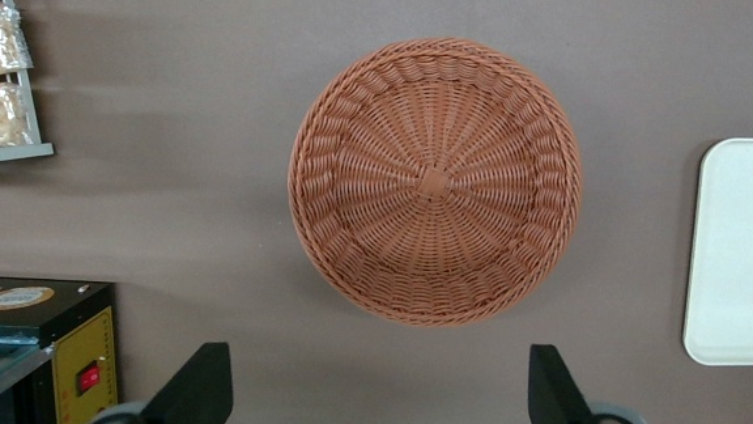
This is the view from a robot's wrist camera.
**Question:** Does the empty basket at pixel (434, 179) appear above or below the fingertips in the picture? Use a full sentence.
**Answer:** The empty basket at pixel (434, 179) appears above the fingertips in the picture.

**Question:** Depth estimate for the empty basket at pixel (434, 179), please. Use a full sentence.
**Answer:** The distance between the lens and the empty basket at pixel (434, 179) is 55.1 cm.

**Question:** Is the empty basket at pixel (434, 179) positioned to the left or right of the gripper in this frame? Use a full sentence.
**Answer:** The side of the gripper that the empty basket at pixel (434, 179) is on is the right.

